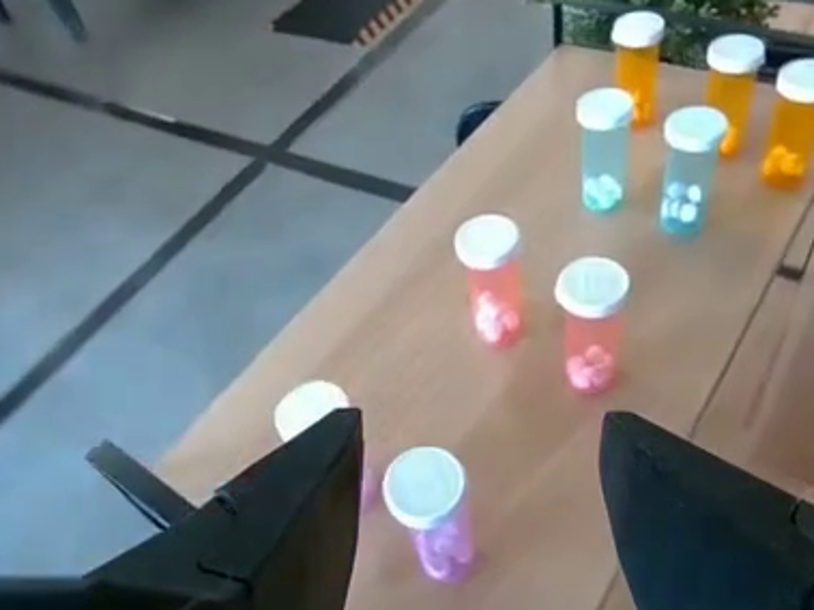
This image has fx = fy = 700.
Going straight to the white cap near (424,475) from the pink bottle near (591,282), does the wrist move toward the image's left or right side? left
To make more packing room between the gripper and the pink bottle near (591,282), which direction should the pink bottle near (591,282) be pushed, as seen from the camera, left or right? right
